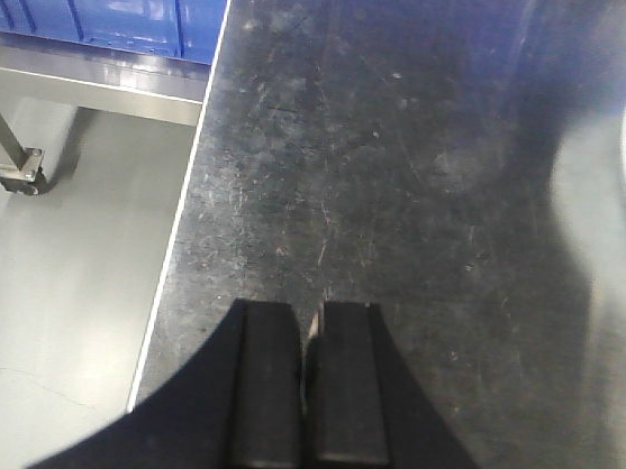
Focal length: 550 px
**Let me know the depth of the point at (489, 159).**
~28.1 cm

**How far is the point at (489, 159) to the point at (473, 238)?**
~4.5 cm

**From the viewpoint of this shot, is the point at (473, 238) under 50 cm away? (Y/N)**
Y

